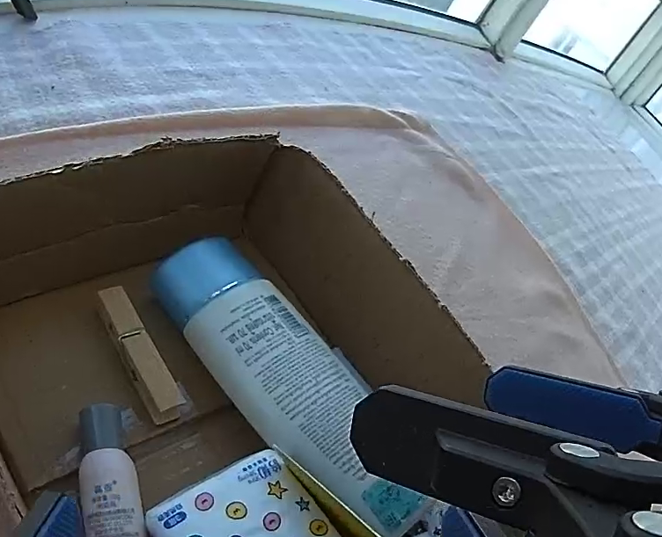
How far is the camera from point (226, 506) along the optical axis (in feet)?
0.522

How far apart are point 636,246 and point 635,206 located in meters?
0.135

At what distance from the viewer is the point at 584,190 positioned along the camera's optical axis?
61.0cm

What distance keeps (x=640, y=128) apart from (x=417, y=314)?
1.265 meters

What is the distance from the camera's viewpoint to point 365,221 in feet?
0.771

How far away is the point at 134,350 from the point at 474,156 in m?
0.400

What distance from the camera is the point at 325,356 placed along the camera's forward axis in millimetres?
210

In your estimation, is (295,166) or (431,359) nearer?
(431,359)

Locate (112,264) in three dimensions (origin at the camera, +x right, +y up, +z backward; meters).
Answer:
(-0.096, 0.004, -0.226)

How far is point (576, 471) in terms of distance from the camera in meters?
0.071

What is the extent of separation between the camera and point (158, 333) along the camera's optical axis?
220 mm

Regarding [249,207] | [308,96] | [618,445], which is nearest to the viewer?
[618,445]

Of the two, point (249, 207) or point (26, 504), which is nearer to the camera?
point (26, 504)

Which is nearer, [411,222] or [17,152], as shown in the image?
[17,152]

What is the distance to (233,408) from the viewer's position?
0.699 ft

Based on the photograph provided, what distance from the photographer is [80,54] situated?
346mm

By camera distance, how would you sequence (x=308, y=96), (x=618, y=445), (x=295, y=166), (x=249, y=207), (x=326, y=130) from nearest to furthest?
(x=618, y=445) → (x=295, y=166) → (x=249, y=207) → (x=326, y=130) → (x=308, y=96)

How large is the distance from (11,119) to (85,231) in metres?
0.138

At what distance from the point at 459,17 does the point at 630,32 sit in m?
0.733

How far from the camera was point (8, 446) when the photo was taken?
159 millimetres

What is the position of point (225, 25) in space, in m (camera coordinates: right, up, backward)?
(-0.091, 0.231, -0.466)

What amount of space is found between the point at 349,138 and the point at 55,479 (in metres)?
0.319

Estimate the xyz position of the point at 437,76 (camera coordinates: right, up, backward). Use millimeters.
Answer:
(131, 231, -613)
